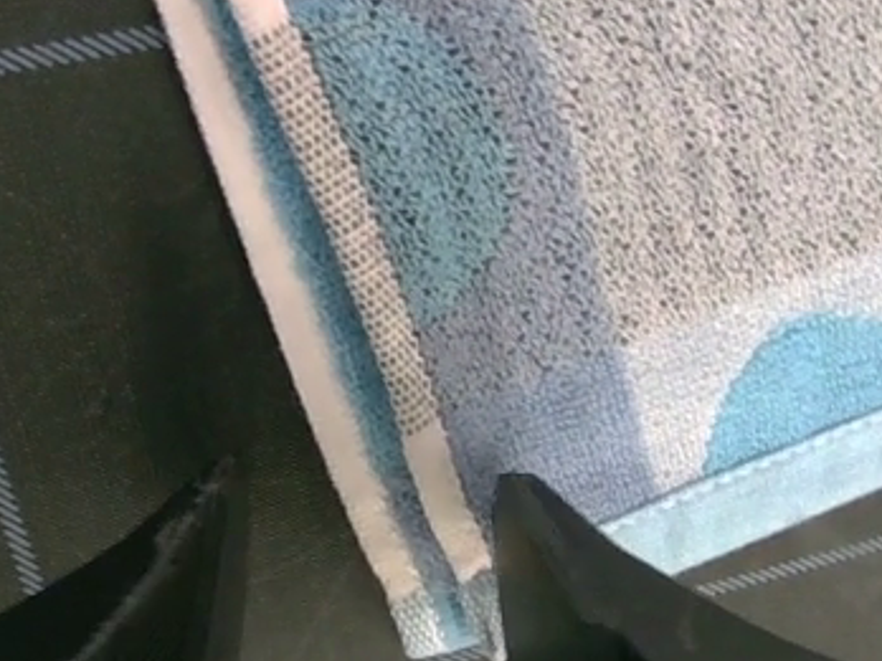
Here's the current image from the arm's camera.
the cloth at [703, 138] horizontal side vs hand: Right
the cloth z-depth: 150 mm
